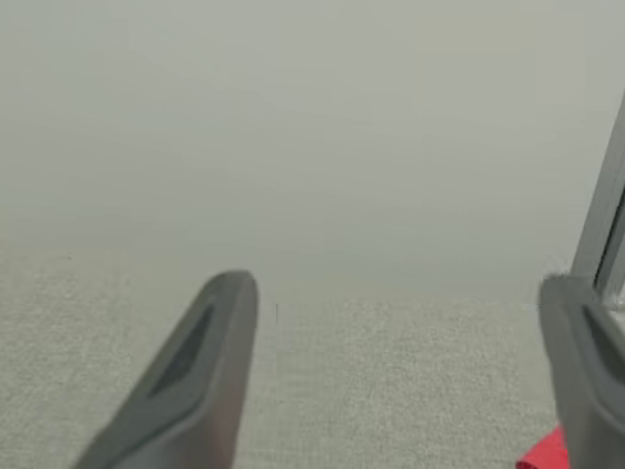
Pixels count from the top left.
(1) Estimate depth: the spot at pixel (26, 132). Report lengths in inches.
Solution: 30.1 inches.
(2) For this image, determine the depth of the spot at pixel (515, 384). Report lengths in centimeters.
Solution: 37.1 centimeters.
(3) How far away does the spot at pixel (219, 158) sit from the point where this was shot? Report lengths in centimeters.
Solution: 75.1 centimeters.
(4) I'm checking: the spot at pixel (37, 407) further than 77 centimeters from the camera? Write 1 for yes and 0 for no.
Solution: 0
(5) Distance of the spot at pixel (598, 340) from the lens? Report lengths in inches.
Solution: 3.4 inches.
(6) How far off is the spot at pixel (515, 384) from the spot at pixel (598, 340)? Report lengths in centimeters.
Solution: 29.8 centimeters.
